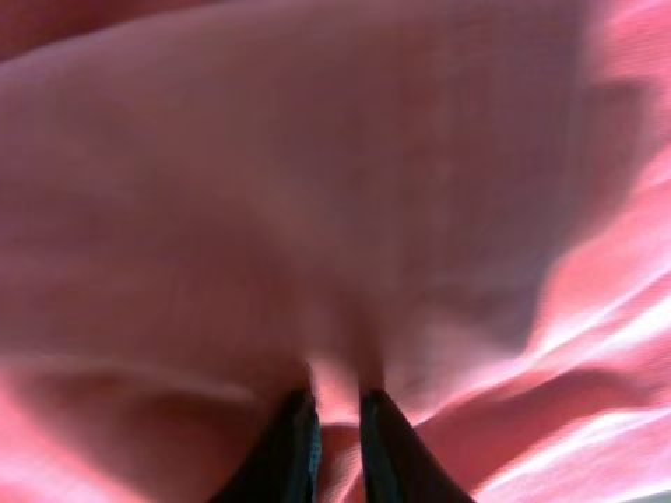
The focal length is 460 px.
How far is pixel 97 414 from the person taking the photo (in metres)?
0.100

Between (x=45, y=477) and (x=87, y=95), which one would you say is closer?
(x=87, y=95)

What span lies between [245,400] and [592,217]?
8.4cm

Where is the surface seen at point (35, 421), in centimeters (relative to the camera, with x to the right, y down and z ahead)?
(-6.5, 3.7, 9.8)

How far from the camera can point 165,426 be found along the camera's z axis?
0.343 ft

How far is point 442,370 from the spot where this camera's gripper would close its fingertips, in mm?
27

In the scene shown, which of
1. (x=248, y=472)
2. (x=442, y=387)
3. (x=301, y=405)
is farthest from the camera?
(x=442, y=387)

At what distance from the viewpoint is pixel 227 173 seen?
0.279ft

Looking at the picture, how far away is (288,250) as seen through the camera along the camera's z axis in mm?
92

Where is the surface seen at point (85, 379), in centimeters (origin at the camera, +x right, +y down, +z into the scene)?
(-5.2, 2.7, 9.5)

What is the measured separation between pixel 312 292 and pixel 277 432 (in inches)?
1.22

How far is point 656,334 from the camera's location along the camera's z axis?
10.7 cm

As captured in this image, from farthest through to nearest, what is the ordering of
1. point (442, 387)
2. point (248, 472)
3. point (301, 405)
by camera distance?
1. point (442, 387)
2. point (301, 405)
3. point (248, 472)

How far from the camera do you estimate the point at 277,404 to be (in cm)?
10.3

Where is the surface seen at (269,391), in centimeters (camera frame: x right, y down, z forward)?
(-1.5, 3.1, 10.2)

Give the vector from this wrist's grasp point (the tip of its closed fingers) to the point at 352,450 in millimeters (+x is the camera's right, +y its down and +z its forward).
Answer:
(4, 14, 14)

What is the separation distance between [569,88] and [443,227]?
34 mm

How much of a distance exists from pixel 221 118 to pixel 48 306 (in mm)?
51

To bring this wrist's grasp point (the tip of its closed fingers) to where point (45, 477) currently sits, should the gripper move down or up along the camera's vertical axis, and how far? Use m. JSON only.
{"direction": "down", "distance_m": 0.019}

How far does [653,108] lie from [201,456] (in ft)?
0.391

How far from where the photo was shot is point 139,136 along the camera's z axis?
0.081 metres

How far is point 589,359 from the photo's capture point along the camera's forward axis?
109 mm

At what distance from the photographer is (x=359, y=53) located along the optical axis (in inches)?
3.00

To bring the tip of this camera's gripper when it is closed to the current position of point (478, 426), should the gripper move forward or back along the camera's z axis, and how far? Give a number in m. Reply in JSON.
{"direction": "forward", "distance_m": 0.019}

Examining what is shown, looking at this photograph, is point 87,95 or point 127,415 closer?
point 87,95

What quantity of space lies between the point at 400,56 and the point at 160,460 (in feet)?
0.335

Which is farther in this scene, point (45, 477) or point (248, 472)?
point (45, 477)
